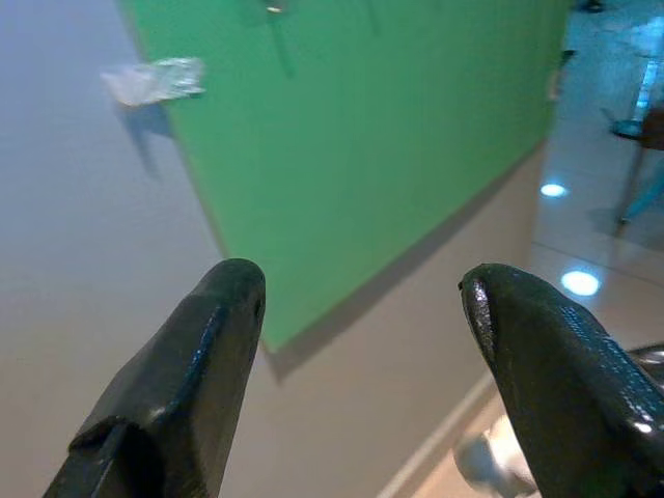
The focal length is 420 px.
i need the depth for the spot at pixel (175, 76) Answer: 10 in
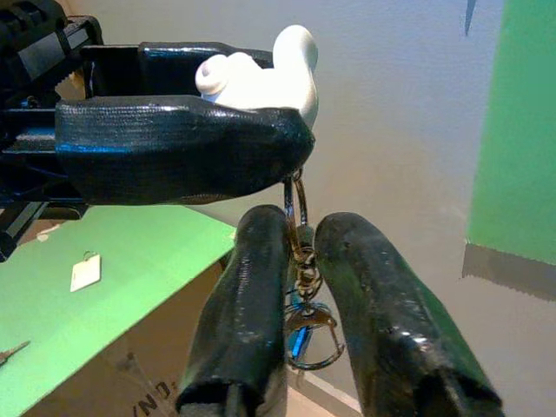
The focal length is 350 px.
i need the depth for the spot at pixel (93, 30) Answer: 5 in
